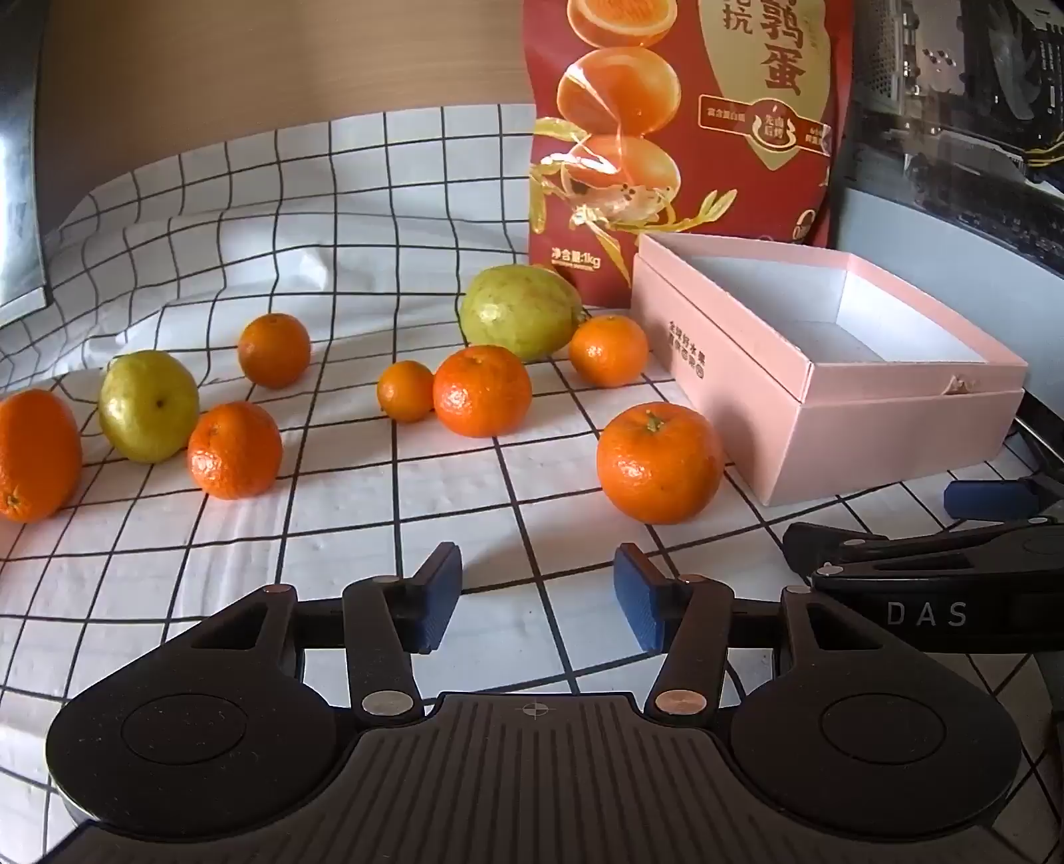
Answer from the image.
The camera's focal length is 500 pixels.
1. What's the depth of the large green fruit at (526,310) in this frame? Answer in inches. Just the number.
10.2
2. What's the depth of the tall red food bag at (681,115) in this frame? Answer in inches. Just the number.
11.0
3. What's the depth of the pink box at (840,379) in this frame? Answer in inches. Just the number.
6.2
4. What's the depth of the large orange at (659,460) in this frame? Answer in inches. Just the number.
6.5
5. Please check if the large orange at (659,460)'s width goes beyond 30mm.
Yes.
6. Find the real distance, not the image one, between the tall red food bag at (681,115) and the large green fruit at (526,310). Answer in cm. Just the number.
18.8
